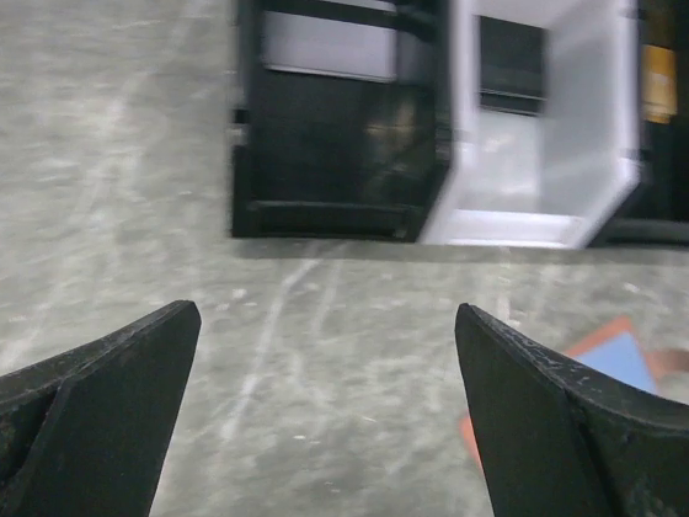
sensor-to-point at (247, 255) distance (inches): 12.2
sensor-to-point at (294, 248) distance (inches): 12.5
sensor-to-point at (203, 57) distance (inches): 12.1
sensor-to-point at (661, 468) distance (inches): 2.5
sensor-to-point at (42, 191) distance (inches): 11.1
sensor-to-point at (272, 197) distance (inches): 12.3
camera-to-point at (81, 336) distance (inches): 11.2
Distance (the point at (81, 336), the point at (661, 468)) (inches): 11.8
